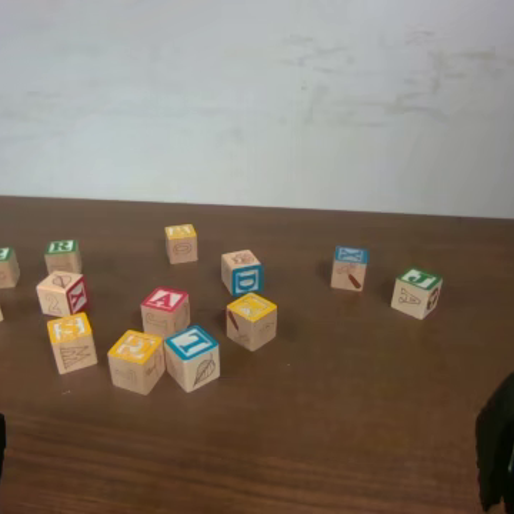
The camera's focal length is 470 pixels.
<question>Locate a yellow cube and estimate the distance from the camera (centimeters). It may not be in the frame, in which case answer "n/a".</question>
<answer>(x=134, y=354), 33.1 cm</answer>
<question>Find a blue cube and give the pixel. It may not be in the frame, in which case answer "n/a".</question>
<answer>(x=192, y=354)</answer>
